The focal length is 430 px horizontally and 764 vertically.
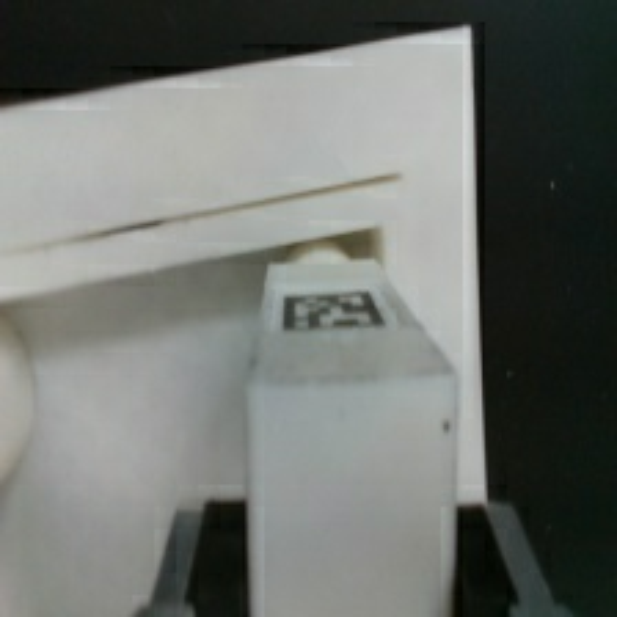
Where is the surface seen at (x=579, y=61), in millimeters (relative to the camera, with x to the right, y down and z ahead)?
(92, -47, 150)

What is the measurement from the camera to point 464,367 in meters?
0.129

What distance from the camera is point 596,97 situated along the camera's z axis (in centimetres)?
15.2

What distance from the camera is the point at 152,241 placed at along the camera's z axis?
122mm

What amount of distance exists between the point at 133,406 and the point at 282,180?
7.7 centimetres

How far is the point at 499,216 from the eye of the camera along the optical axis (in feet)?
0.508

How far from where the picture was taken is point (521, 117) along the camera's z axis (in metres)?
0.152

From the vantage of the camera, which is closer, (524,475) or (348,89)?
(348,89)

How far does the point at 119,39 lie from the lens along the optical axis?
143 mm

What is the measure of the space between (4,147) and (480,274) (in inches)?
5.90

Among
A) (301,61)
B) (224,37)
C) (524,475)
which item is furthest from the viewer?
(524,475)

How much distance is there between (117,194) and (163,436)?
5.8 centimetres

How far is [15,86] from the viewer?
14.3 cm

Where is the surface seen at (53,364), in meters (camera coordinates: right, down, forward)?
(-0.091, 0.012, 0.153)

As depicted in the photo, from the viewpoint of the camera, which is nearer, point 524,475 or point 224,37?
point 224,37

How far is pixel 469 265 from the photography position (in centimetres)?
12.6

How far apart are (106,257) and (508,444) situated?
0.143m

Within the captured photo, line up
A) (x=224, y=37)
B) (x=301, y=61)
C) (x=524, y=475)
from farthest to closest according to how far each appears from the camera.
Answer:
(x=524, y=475)
(x=224, y=37)
(x=301, y=61)

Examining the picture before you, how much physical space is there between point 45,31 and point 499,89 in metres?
0.151

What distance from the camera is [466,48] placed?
120 mm

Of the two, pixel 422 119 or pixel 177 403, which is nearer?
pixel 422 119

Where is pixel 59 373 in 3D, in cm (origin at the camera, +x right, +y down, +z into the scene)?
(-8.9, 1.4, 15.3)

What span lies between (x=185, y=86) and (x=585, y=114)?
5.28 inches
